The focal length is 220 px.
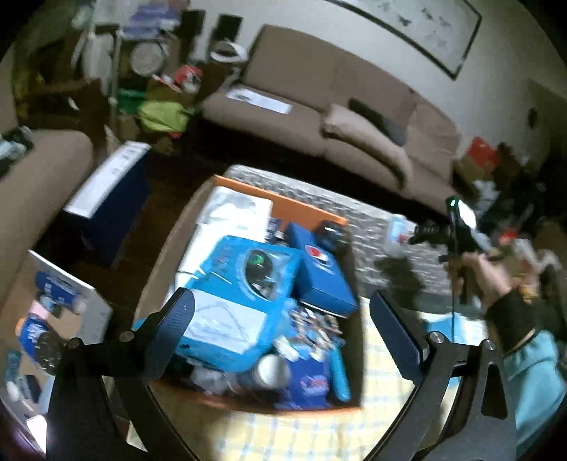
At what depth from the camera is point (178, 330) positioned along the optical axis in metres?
0.09

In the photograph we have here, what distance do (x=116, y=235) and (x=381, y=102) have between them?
1.74 metres

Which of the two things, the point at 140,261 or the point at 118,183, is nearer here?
the point at 118,183

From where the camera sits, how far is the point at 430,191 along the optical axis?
111.3 centimetres

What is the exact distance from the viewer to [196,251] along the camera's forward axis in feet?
0.78

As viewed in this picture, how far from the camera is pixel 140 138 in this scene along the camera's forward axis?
1009 millimetres

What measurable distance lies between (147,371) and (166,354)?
0.059 feet

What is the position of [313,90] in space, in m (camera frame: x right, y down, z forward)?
(0.211, -0.922, 1.253)

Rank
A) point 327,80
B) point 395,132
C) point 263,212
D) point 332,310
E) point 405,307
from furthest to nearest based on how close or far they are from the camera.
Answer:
point 327,80 → point 395,132 → point 405,307 → point 263,212 → point 332,310

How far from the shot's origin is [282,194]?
0.53 metres

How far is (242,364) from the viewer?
0.14m

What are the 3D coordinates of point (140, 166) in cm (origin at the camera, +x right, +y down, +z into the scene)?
(-52.4, -22.9, 66.9)

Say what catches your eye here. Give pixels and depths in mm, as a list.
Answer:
- full cardboard box (159, 269): 204 mm

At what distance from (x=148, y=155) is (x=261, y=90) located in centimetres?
91.6

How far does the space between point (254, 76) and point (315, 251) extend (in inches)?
54.85

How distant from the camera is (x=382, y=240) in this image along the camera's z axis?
1.755 feet

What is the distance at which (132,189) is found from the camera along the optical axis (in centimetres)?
65.2

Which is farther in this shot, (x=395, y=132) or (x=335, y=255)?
(x=395, y=132)
